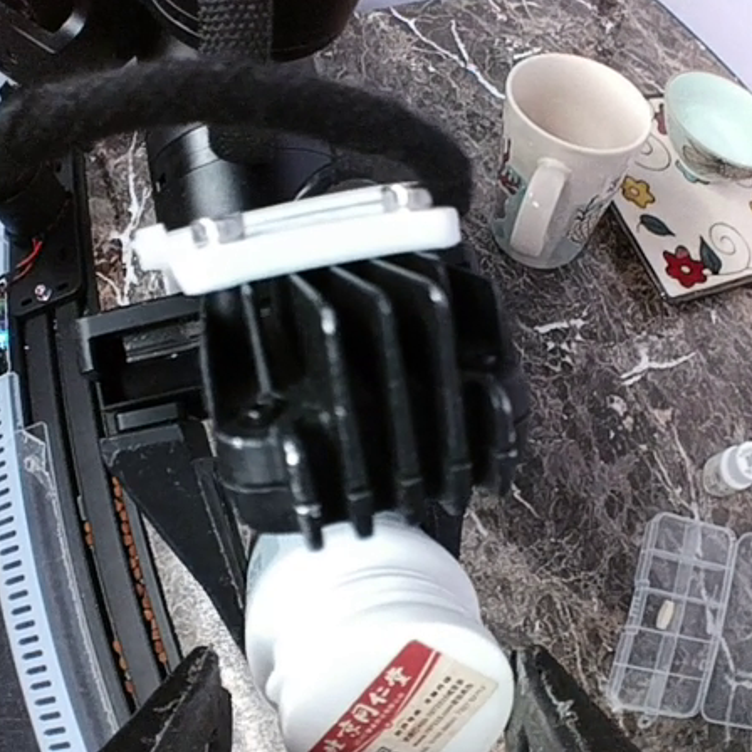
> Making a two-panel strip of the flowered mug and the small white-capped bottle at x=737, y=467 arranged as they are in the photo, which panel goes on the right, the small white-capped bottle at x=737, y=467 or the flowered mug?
the small white-capped bottle
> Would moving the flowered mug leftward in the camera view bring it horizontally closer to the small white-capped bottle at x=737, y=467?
no
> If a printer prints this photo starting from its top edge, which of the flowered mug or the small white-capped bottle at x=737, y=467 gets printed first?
the flowered mug
